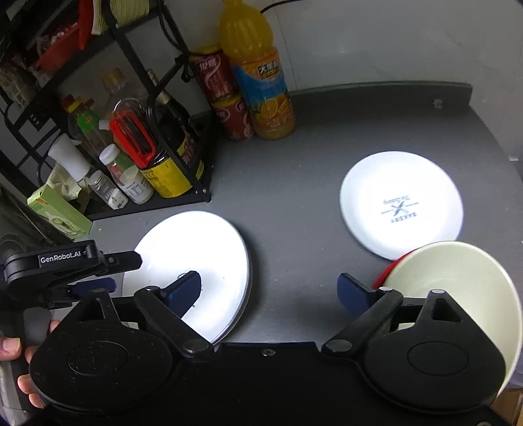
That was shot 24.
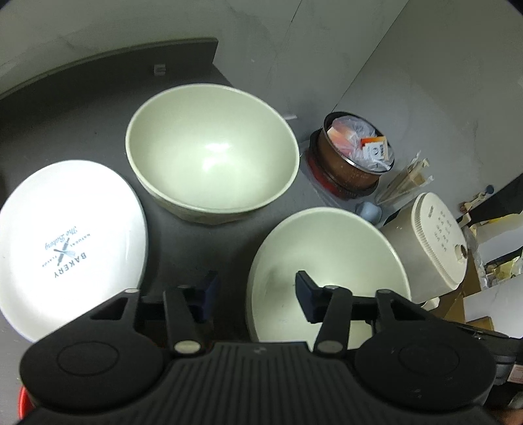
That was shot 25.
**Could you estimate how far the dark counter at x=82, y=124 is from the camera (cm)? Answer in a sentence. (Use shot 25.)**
The depth of the dark counter at x=82, y=124 is 23.3 centimetres.

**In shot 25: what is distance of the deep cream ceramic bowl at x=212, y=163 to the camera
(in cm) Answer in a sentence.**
Looking through the camera, the deep cream ceramic bowl at x=212, y=163 is about 25.4 centimetres away.

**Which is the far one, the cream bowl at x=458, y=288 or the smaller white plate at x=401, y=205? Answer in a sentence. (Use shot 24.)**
Of the cream bowl at x=458, y=288 and the smaller white plate at x=401, y=205, the one sitting further away is the smaller white plate.

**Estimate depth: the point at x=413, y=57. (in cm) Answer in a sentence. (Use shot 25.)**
The range from the camera to the point at x=413, y=57 is 47.5 centimetres.

